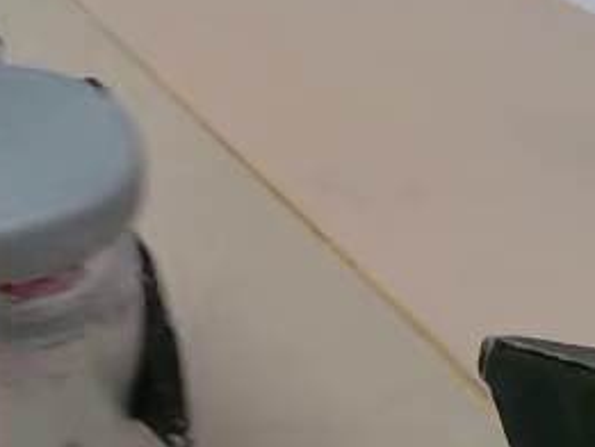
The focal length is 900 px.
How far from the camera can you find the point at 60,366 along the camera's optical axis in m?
0.13

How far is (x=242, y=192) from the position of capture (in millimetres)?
491

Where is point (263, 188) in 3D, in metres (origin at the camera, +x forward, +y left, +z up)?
(0.498, 0.020, 0.019)

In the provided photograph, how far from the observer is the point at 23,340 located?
5.00 inches

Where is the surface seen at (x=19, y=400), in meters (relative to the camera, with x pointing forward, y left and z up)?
(0.134, 0.043, -0.027)

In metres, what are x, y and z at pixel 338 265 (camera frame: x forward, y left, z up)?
(0.452, -0.019, -0.021)

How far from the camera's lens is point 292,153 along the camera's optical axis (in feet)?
1.74

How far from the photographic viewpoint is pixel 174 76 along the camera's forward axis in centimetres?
58.9

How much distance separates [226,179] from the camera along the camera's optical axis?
499mm

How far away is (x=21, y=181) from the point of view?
12.4 centimetres

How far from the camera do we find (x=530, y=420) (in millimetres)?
98

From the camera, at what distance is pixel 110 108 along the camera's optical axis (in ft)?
0.47
